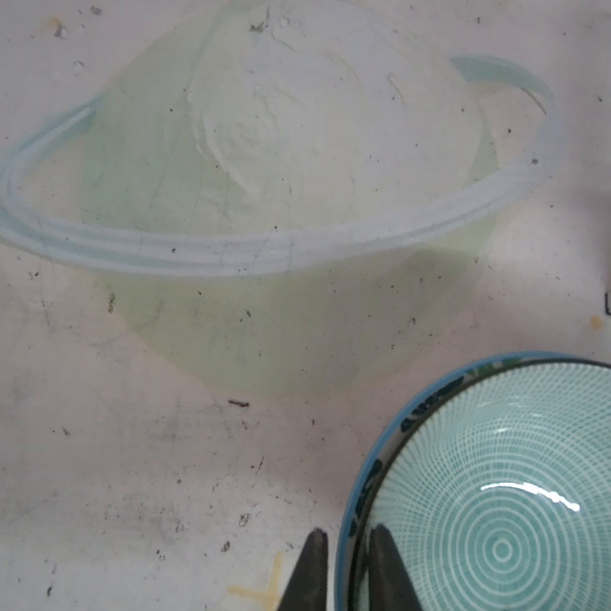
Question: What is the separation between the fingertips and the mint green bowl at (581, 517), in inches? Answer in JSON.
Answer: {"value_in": 3.1}

